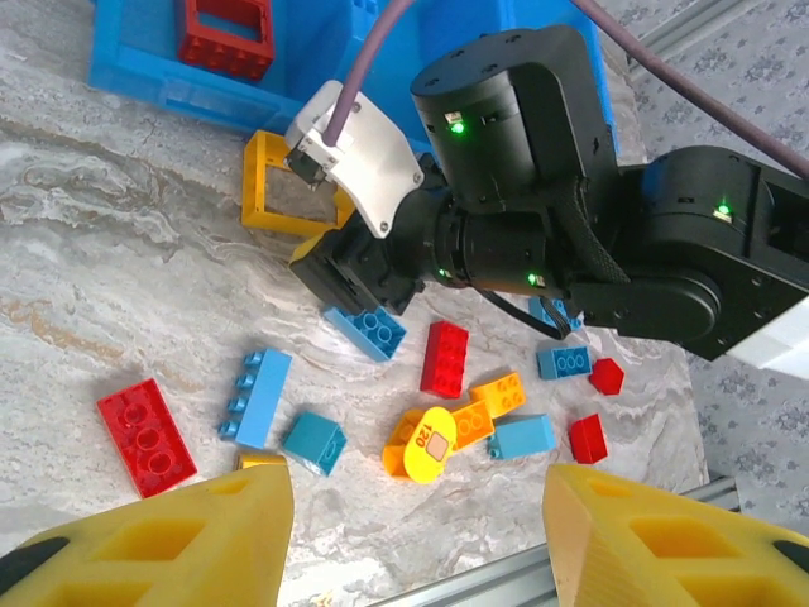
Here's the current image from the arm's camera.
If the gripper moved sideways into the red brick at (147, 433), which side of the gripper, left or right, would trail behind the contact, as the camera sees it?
Right.
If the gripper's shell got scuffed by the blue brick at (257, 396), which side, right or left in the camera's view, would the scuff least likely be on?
Right.
